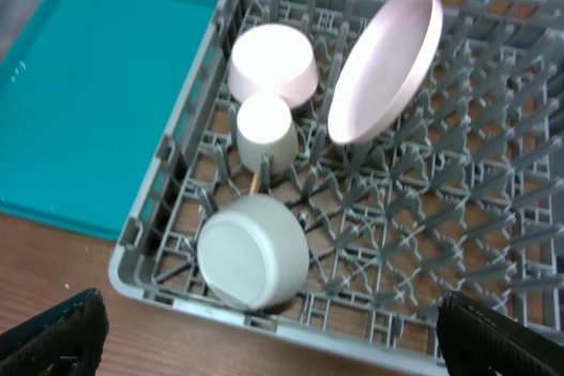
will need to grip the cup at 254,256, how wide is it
around 10.1 cm
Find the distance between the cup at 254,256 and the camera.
around 29.8 cm
